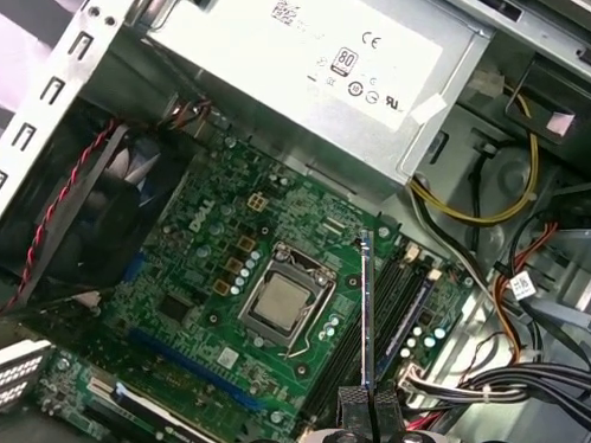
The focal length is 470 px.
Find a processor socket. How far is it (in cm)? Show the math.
Position in the image: (294, 288)
Endpoints: (267, 337), (310, 258)
Span in pixels = sqrt((310 - 267)^2 + (337 - 258)^2) = 90 px
Actual span: about 6.5 cm
Depth = focal length * actual span / span in pixels = 470 * 6.5 / 90 = 33.9 cm
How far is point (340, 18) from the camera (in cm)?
20.9
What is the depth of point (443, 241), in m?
0.348
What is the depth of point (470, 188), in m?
0.359
